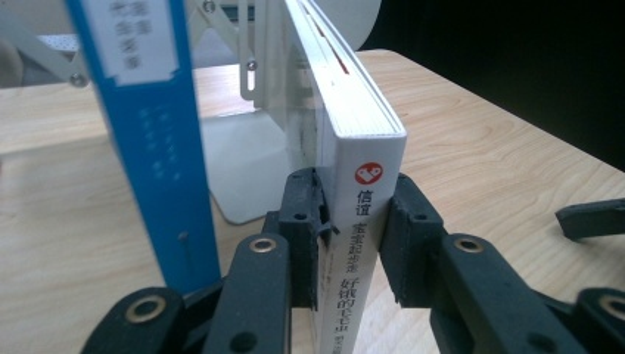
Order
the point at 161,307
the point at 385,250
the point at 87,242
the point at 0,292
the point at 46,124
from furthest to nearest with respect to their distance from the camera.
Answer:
the point at 46,124 > the point at 87,242 > the point at 0,292 > the point at 385,250 > the point at 161,307

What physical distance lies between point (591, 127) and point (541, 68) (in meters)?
0.215

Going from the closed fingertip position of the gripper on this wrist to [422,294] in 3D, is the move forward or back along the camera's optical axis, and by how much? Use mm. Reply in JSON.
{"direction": "back", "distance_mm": 34}

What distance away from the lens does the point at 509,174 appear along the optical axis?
29.4 centimetres

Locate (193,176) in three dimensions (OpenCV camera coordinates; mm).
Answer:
(-47, 0, 126)

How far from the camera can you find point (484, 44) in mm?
1062

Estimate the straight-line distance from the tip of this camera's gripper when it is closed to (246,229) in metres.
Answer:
0.113

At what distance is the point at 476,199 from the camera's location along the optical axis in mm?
261

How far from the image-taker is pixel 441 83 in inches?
17.31

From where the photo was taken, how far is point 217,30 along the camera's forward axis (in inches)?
10.45

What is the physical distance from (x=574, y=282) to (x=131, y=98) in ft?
0.890

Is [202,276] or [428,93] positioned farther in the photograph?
[428,93]

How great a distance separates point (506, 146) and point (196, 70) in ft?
1.176

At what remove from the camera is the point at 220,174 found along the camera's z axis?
0.802 ft

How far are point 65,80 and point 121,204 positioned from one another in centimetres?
10.7

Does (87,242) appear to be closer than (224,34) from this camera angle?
Yes

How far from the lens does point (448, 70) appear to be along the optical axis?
124.5cm

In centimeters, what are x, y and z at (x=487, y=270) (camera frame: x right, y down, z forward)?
(3.3, 1.8, 6.1)

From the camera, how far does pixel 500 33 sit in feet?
3.264

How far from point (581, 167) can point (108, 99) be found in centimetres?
39.9

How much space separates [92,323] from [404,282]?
0.520ft

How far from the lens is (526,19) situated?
90.3 centimetres

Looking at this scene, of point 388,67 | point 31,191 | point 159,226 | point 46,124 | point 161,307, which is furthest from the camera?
point 388,67

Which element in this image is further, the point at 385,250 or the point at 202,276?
the point at 202,276

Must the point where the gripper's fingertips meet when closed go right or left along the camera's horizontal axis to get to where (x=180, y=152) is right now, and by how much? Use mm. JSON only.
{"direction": "left", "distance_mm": 58}

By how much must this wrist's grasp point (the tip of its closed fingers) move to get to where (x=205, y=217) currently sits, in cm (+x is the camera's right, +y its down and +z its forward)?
(-5.8, 1.1, 2.9)

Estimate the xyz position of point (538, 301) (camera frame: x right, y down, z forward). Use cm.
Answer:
(3.7, 2.1, 5.3)
